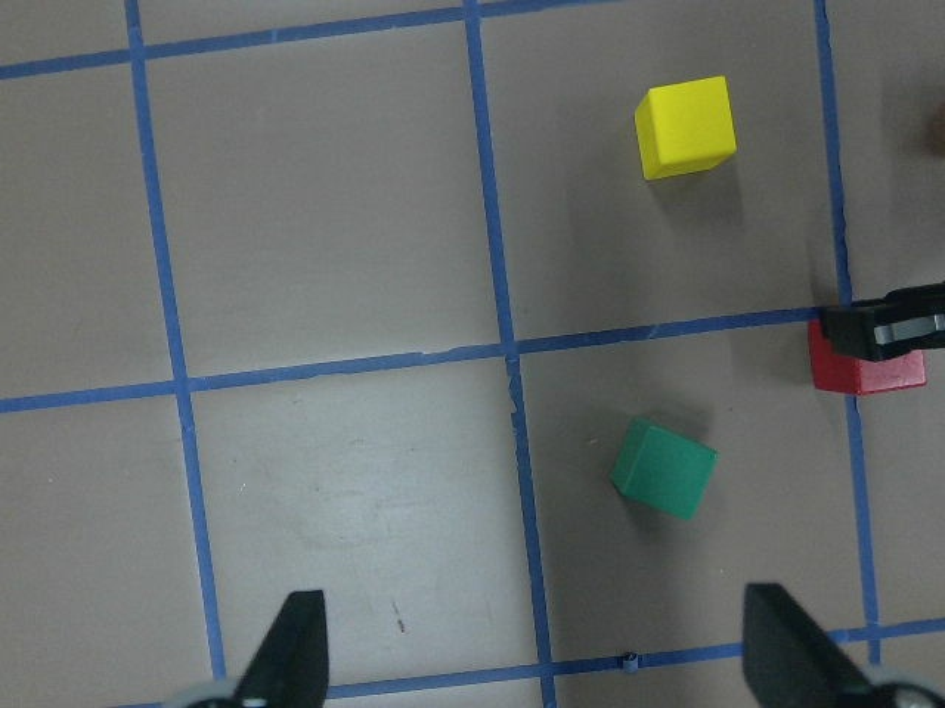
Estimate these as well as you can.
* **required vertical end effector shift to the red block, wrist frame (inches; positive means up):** +0.5
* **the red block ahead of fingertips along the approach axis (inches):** 11.5
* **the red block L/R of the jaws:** right
